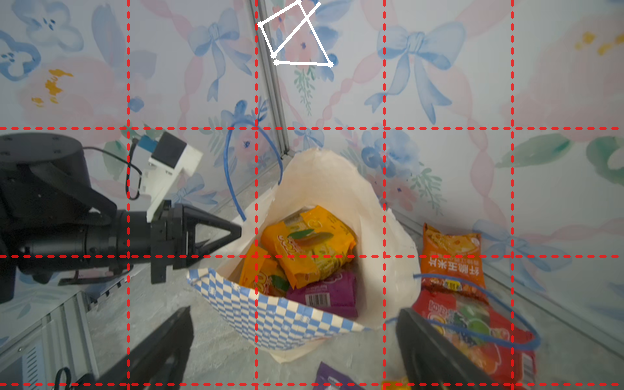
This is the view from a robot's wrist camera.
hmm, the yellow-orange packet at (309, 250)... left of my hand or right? Right
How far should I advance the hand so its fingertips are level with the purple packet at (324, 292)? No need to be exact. 9 inches
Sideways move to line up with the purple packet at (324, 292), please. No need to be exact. Right by 2 inches
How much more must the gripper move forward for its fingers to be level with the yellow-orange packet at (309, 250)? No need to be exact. 11 inches
